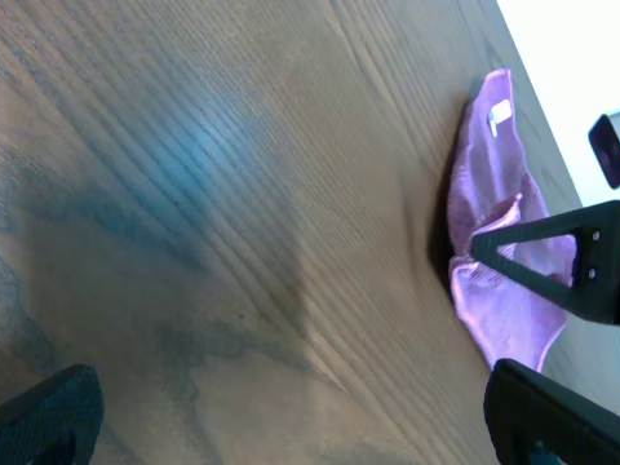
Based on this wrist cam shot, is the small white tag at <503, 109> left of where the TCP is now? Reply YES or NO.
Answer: NO.
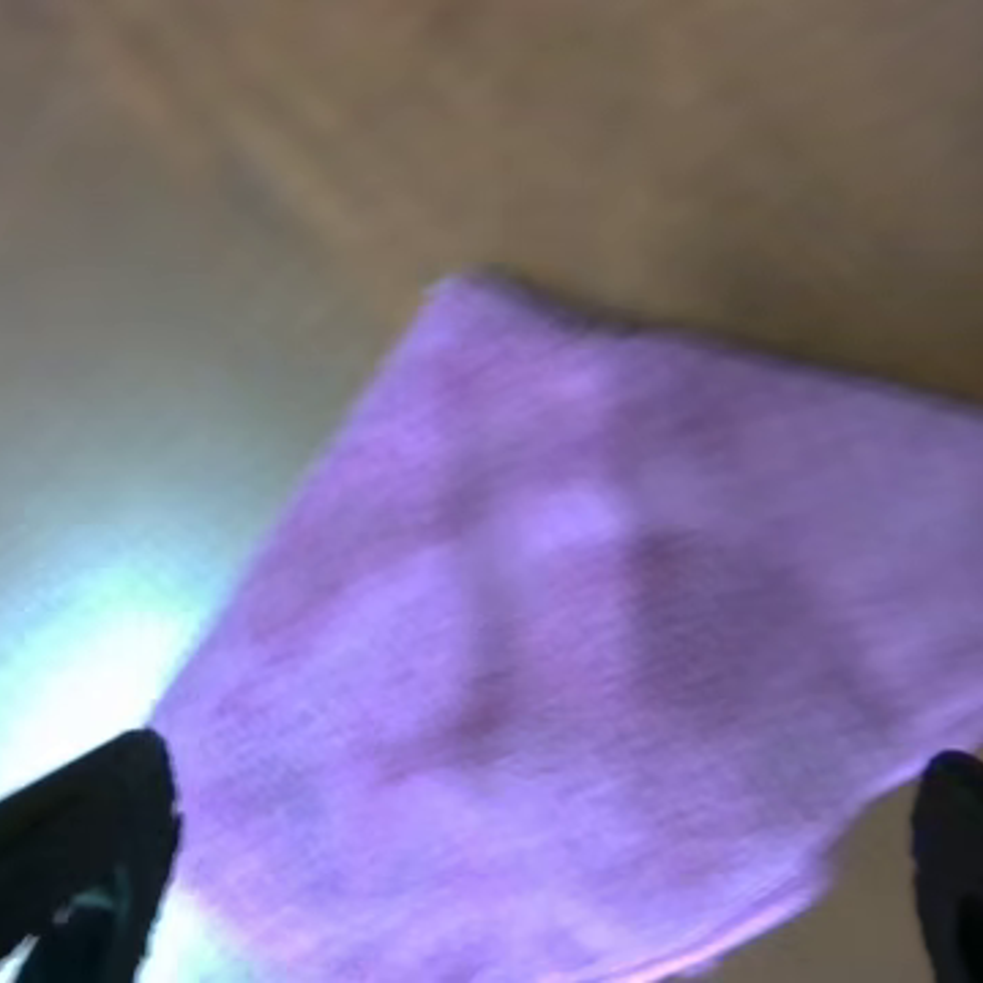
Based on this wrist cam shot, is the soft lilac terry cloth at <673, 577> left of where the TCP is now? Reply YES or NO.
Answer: NO.
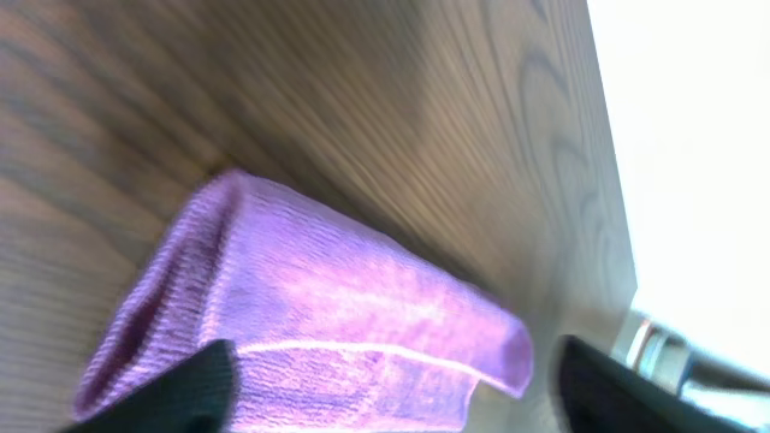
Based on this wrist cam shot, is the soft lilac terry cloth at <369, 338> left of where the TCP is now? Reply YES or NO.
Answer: YES.
